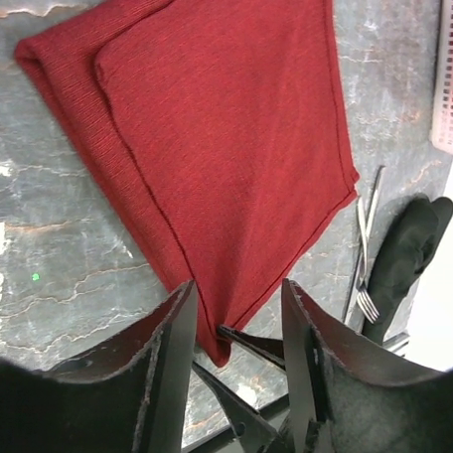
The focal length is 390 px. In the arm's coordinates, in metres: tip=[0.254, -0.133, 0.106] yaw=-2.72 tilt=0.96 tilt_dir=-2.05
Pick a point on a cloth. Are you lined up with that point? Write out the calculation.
Cloth: at (200, 108)
Going straight down, the gripper lands at: (99, 233)
Gap right in the image: about 0.071 m
Gap up in the image: about 0.063 m
Image right, in the arm's axes = (cos(yaw), sin(yaw)) = (cos(-2.72), sin(-2.72)) = (-0.912, -0.409)
Image up, in the arm's axes = (-sin(yaw), cos(yaw)) = (0.409, -0.912)
Move = gap right * image right + gap up * image up = 0.071 * (-0.912, -0.409) + 0.063 * (0.409, -0.912) = (-0.039, -0.086) m
Target = tip + move = (0.254, -0.133) + (-0.039, -0.086) = (0.215, -0.219) m
Distance to move = sqrt((-0.039)^2 + (-0.086)^2) = 0.094 m
Lined up (within 0.02 m)? 0.094 >= 0.02, so no
